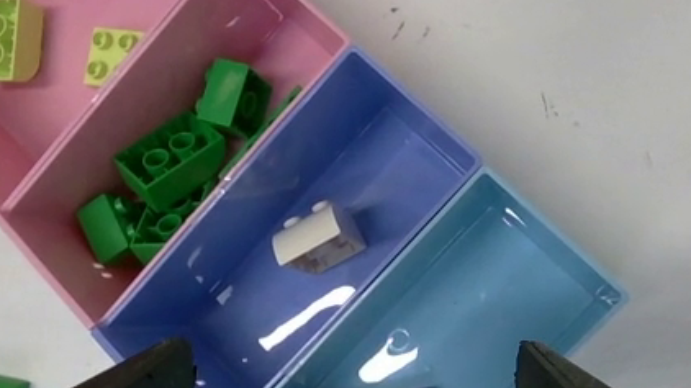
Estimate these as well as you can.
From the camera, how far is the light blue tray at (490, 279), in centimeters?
31.1 centimeters

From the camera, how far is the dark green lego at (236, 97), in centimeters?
31.0 centimeters

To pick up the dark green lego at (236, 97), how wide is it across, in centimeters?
3.2 centimeters

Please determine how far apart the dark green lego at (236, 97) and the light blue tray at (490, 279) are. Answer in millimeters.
151 millimeters

